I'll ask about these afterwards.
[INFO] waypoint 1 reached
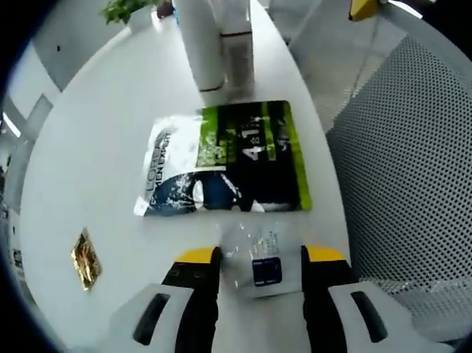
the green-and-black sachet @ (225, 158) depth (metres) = 0.149
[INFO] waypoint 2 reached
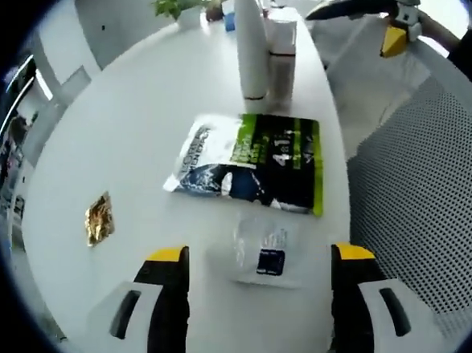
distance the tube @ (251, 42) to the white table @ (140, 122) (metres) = 0.214
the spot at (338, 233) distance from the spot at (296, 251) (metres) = 0.043
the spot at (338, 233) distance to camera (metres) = 0.128
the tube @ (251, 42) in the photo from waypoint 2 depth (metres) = 0.115
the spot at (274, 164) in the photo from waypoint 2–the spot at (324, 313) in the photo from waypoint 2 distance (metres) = 0.153
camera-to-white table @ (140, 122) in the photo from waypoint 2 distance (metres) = 0.242
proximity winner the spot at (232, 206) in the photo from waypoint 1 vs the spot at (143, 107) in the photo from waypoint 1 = spot at (232, 206) in the photo from waypoint 1
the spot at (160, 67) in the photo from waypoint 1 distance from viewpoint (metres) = 0.244
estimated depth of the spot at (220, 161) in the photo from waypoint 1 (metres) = 0.149
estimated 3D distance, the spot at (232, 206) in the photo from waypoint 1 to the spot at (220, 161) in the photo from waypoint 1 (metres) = 0.041
